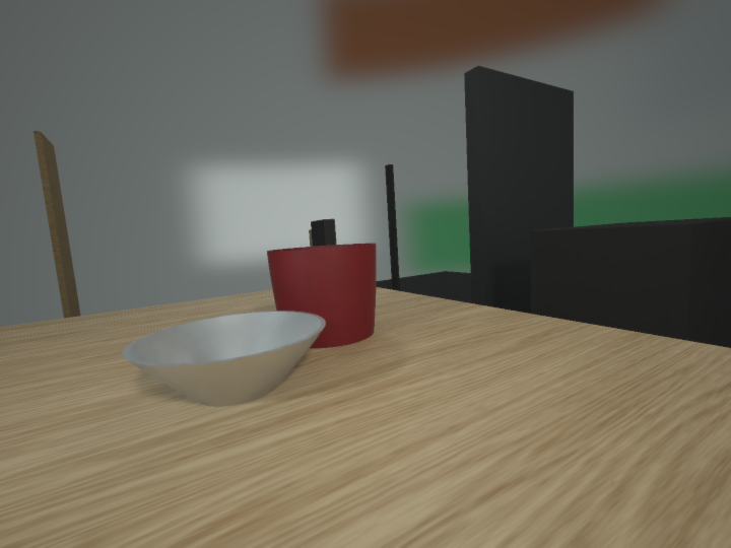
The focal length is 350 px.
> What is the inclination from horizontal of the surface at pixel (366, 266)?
87°.
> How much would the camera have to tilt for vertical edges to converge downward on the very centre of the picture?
84°.
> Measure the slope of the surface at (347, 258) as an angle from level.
88°.
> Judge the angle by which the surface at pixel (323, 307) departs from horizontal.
85°.
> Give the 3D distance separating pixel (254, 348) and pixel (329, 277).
11cm.
